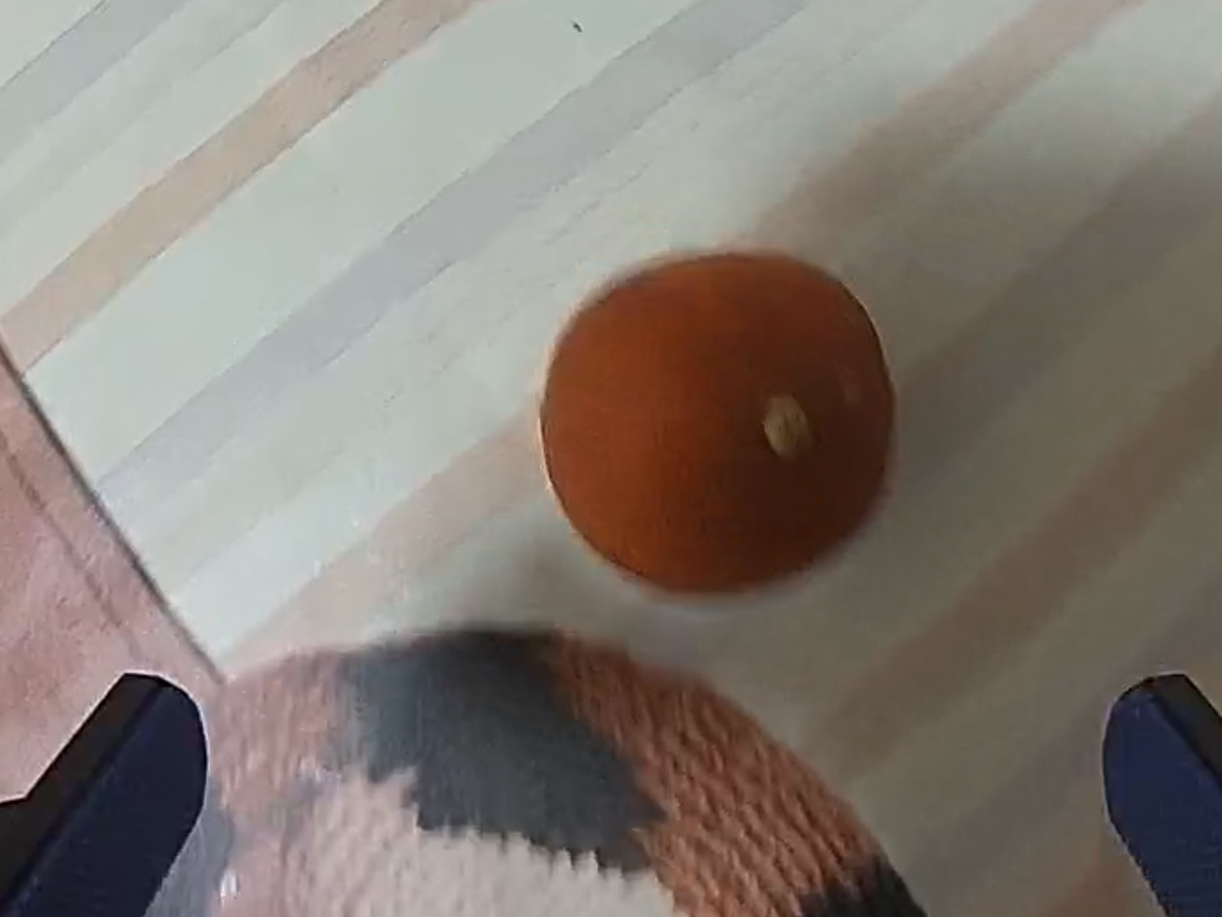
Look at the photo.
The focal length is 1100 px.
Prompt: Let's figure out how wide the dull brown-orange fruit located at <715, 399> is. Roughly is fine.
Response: ~51 mm

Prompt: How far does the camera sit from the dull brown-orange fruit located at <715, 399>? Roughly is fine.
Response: ~145 mm

